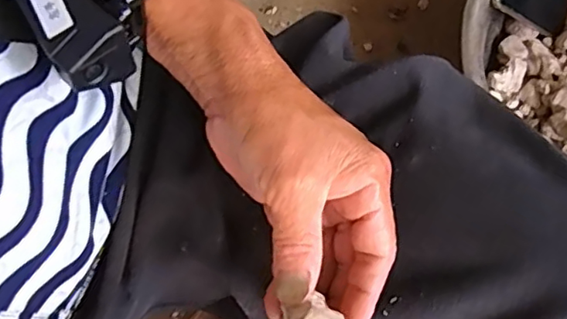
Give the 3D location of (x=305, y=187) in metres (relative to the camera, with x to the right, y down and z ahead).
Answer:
(0.011, 0.012, 0.257)

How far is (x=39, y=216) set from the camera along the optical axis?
28.5cm

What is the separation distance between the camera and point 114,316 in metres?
0.368

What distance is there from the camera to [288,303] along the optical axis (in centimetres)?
26.9

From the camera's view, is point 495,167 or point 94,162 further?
point 94,162

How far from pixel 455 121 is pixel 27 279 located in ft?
0.718

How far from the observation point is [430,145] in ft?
0.949

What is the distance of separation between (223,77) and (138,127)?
0.073m

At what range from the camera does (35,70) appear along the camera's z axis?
28.7 centimetres

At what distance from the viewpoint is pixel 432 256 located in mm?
291

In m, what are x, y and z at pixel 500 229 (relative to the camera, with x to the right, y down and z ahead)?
(0.107, 0.035, 0.271)

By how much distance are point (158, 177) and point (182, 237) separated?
0.041 m

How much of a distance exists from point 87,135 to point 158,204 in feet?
0.167

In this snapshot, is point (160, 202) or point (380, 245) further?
point (160, 202)

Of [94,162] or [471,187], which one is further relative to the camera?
[94,162]

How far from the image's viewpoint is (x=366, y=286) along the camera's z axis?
0.898 ft

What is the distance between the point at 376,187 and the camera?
27.0 cm

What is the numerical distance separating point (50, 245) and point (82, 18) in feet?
0.351

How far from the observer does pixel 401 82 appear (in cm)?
30.8

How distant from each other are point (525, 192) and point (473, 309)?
0.065 m

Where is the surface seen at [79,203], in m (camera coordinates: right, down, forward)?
(-0.097, 0.020, 0.305)
